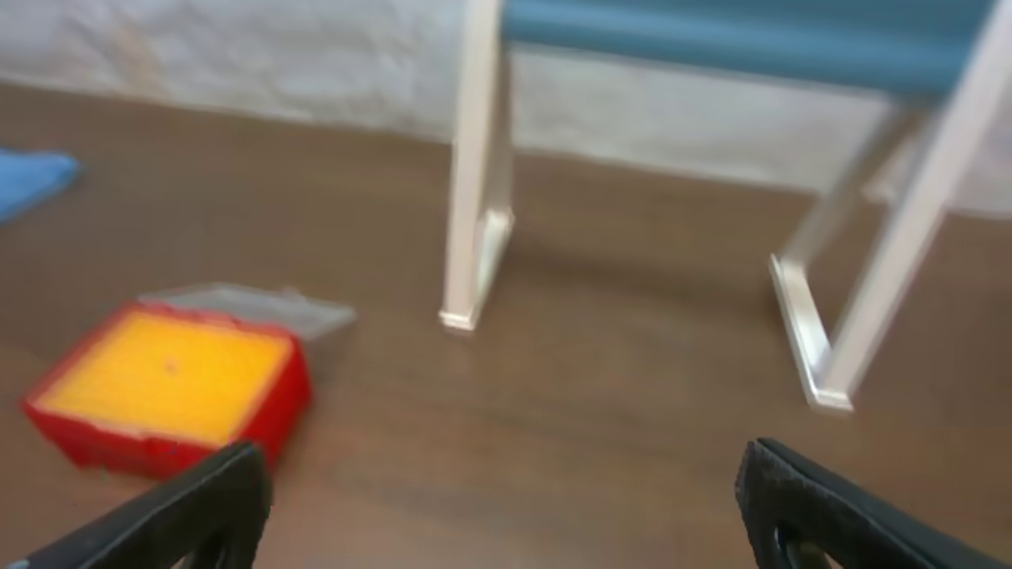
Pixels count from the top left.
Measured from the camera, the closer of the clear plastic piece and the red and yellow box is the red and yellow box.
